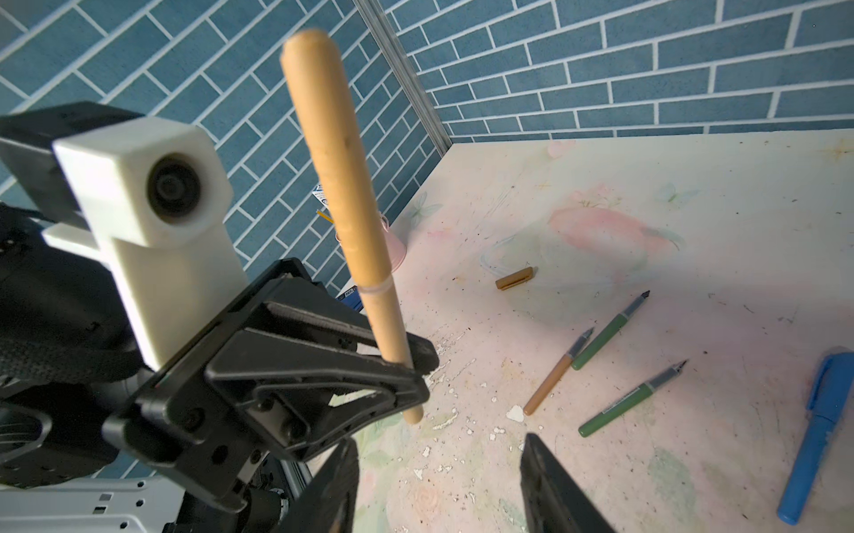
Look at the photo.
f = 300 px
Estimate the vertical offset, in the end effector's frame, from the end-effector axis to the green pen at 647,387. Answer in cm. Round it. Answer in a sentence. The gripper's vertical error to the green pen at 647,387, expressed in its own frame, is 14 centimetres down.
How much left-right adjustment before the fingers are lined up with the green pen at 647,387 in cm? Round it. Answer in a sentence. The TCP must translate sideways to align with the green pen at 647,387, by 21 centimetres to the right.
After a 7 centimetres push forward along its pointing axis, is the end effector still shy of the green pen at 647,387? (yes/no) yes
